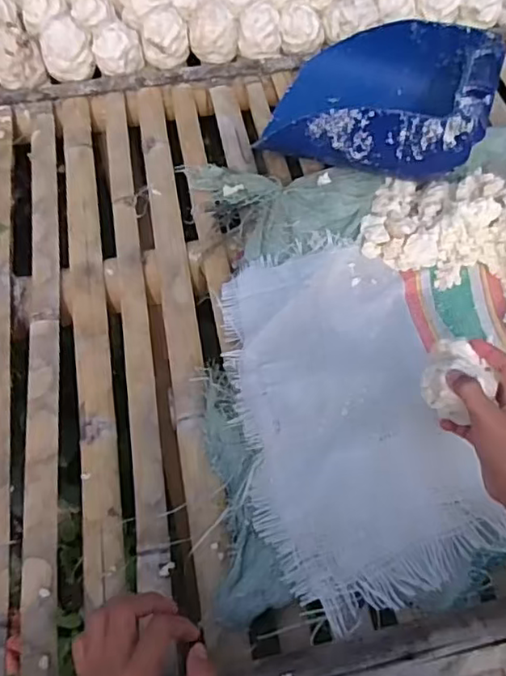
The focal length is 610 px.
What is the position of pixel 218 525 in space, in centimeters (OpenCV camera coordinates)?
(-3.7, 20.2, 65.9)

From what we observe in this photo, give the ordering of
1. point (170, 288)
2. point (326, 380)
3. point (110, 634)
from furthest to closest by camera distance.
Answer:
point (170, 288)
point (326, 380)
point (110, 634)

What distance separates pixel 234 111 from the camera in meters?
1.025

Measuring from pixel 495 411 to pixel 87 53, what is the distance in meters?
0.872

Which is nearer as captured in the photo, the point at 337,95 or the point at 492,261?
the point at 492,261

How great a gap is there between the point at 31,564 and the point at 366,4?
1.013 metres

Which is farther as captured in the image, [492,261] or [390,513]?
[492,261]

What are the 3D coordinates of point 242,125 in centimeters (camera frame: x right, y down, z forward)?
(-1.8, -35.5, 100.8)

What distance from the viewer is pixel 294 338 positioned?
75.1 centimetres

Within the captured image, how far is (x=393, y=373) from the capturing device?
758 millimetres

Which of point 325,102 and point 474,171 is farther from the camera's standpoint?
point 325,102

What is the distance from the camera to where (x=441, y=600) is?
0.613 meters

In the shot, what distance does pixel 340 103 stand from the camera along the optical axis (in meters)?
1.030

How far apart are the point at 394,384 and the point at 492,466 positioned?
21.4 centimetres

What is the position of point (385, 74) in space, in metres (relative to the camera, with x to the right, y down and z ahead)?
(0.221, -0.440, 1.004)

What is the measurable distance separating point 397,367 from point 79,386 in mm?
400

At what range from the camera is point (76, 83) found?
3.379ft

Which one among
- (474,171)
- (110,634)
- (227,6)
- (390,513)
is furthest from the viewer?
(227,6)

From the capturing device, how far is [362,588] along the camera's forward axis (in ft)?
2.003

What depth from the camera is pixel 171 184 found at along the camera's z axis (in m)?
0.937

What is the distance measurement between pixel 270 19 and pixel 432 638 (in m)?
0.969

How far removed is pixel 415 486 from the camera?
68.6 centimetres

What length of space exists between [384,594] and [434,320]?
1.179 ft
